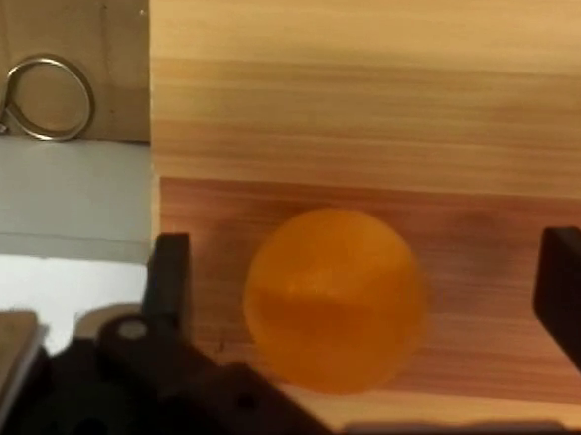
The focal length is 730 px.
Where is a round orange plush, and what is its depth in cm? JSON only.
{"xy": [338, 300], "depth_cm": 19.1}
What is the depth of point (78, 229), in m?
0.230
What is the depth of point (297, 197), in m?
0.209
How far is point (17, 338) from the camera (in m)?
0.112
